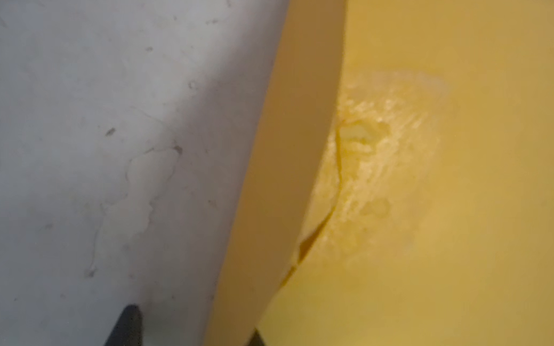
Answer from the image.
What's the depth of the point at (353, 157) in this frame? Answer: 9.4 cm
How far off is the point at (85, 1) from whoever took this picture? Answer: 6.9 cm
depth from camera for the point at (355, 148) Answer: 9.3 cm
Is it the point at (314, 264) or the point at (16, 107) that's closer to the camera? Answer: the point at (16, 107)
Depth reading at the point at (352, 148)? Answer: 9.3 cm
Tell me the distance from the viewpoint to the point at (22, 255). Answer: 8.4 cm
